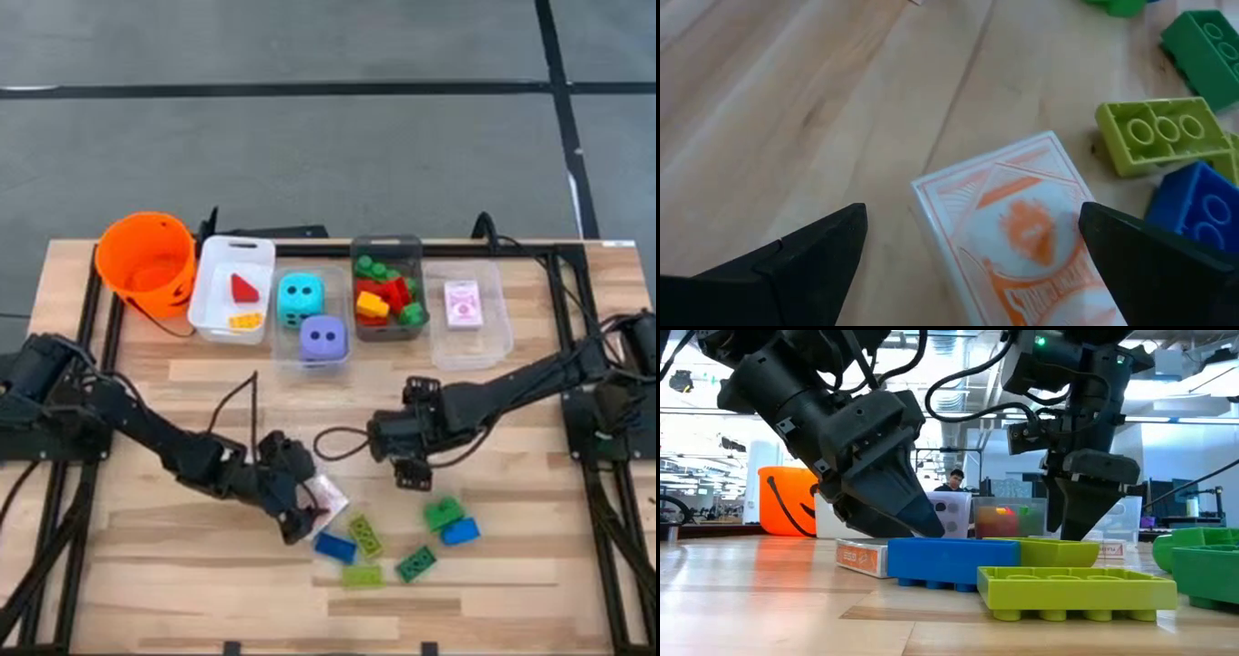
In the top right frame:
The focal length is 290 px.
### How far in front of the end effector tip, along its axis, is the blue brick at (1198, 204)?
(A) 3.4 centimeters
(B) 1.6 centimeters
(B) 1.6 centimeters

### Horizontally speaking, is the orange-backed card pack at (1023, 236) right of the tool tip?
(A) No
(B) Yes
(B) Yes

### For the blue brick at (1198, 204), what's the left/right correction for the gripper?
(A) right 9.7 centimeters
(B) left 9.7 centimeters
(A) right 9.7 centimeters

